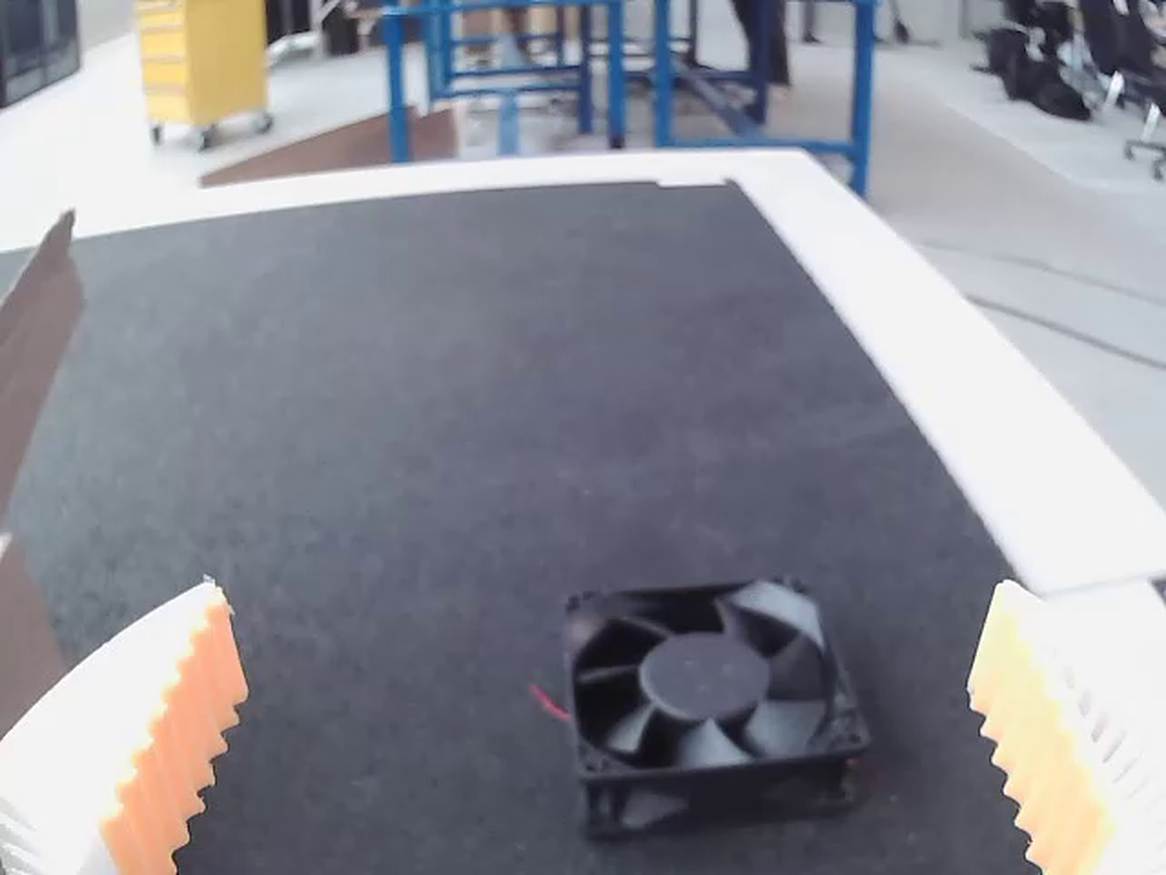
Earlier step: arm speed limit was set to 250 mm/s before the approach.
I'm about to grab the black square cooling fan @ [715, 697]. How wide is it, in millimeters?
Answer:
92 millimetres
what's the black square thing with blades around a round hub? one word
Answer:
Fan
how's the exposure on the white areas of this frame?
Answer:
The white areas are overexposed and look washed out.
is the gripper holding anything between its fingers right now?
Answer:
No, nothing is gripped between the fingers.
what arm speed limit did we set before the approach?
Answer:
250 mm/s
